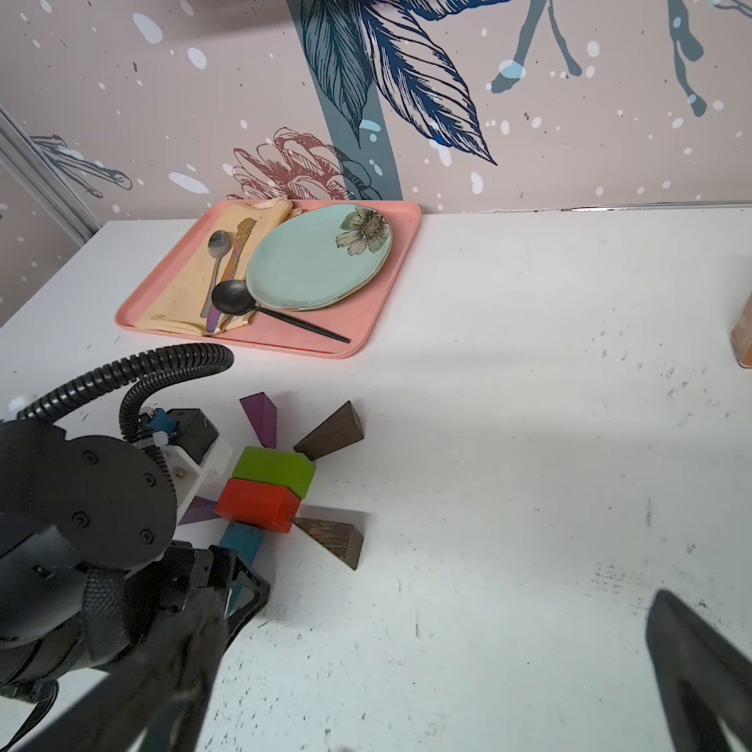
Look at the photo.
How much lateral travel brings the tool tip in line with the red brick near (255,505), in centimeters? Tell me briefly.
Something like 15.4 cm left.
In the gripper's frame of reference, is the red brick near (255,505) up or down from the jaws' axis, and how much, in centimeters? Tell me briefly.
Move 16.3 cm down.
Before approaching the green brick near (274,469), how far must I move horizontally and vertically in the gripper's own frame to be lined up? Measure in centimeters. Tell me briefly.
You'd move 14.4 cm left and 14.9 cm down.
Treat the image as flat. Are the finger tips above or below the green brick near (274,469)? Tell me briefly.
The finger tips appear below the green brick near (274,469) in the image.
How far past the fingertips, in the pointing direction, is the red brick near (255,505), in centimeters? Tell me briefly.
20.6 cm forward.
